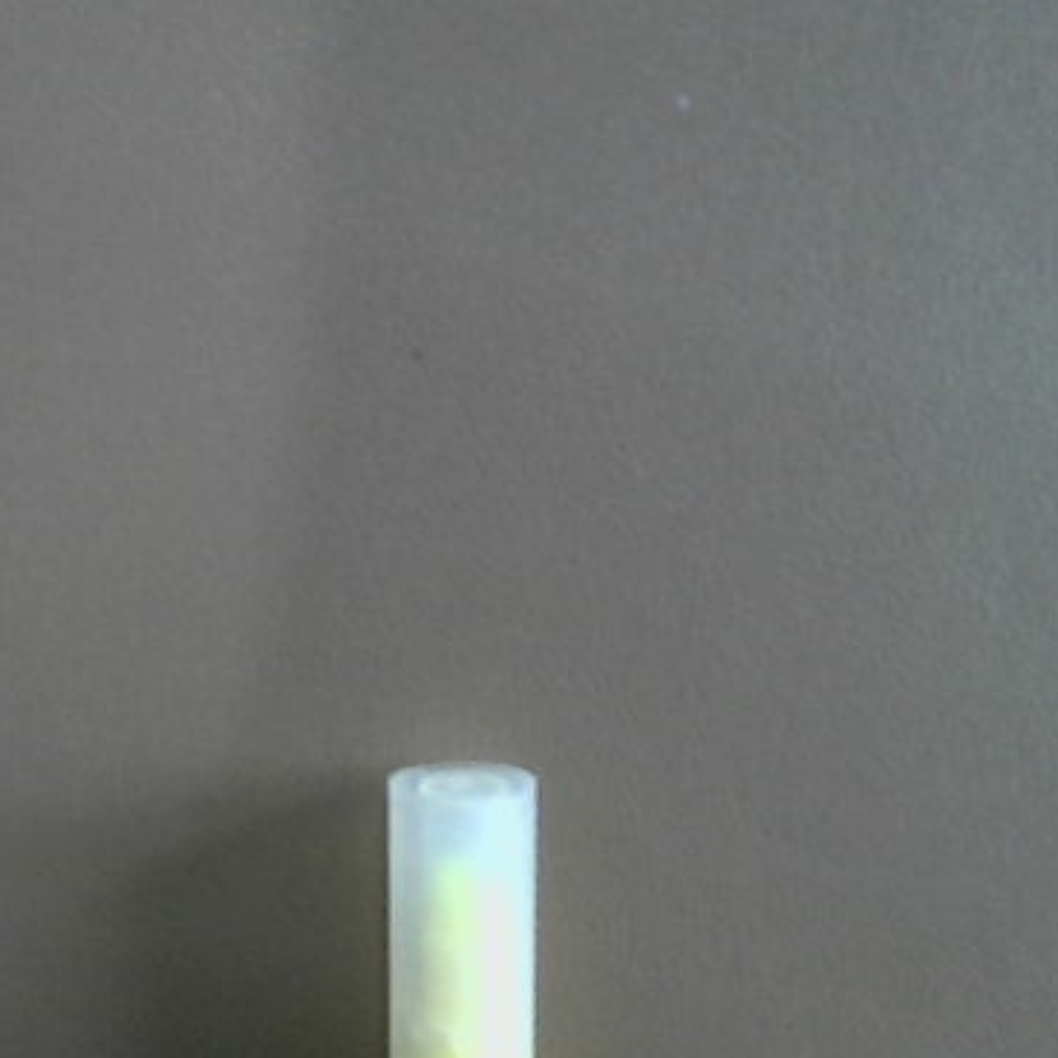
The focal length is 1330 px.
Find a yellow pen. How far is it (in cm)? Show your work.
Pixel: (462, 820)
Edges: (390, 1016), (531, 1016)
Span in the image = 531 - 390 = 141 px
True span ≈ 1.5 cm
Distance from the camera = focal length × true span / span in the image = 1330 × 1.5 / 141 = 14.1 cm
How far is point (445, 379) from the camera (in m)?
0.142
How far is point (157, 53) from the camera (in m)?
0.138
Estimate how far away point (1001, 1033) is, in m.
0.151
